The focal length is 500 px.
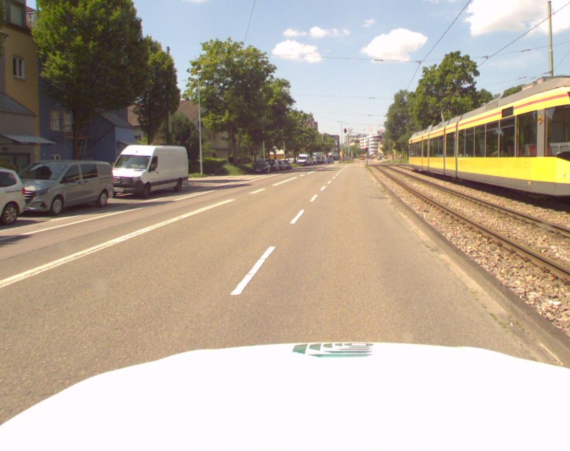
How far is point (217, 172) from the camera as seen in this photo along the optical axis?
174 feet

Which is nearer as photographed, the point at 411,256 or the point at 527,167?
the point at 411,256

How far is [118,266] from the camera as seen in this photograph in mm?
7553

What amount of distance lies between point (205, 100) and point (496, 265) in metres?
50.1

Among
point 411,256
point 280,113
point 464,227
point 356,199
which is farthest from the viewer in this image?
point 280,113

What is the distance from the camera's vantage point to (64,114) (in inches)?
1278

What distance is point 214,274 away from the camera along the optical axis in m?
6.99

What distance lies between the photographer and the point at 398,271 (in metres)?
6.67

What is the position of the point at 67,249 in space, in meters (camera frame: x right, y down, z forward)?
(-3.71, 0.37, 9.12)

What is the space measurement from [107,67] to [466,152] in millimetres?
19296

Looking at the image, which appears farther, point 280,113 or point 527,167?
point 280,113

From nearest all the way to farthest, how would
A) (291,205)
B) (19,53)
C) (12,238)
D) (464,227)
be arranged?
(464,227), (12,238), (291,205), (19,53)

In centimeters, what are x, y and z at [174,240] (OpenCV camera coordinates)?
(-203, 23, 972)

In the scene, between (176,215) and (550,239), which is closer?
(550,239)

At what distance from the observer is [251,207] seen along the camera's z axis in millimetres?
16040

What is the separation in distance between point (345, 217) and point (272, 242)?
3.98m

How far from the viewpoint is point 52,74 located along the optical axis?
2663 centimetres

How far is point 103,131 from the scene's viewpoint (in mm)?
33851

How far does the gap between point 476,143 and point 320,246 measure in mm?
13185

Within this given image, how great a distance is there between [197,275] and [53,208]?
13.3 m

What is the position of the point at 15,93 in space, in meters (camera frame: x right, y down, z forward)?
(-14.68, -7.24, 27.91)

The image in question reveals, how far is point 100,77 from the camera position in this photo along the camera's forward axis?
29116mm

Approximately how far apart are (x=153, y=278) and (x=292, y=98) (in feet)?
205
